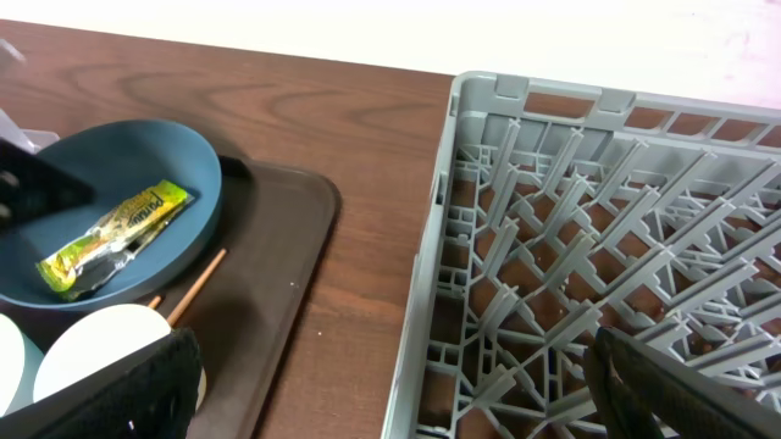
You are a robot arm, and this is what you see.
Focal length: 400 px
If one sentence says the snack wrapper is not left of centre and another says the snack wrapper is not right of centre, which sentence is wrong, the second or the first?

the first

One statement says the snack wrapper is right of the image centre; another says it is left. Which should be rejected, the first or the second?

the first

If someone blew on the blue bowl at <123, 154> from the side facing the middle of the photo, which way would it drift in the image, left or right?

left

